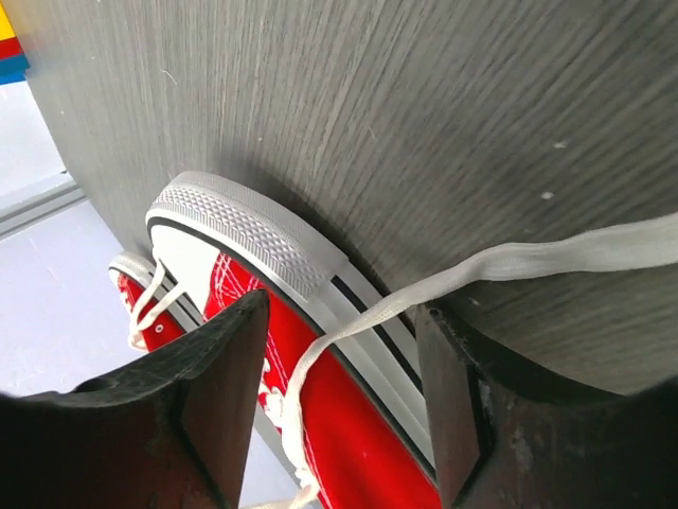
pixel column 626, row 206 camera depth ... 3.2 inches
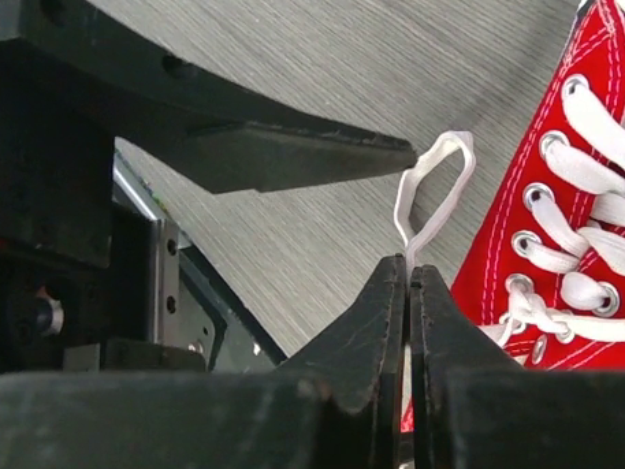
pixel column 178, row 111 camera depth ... 6.4 inches
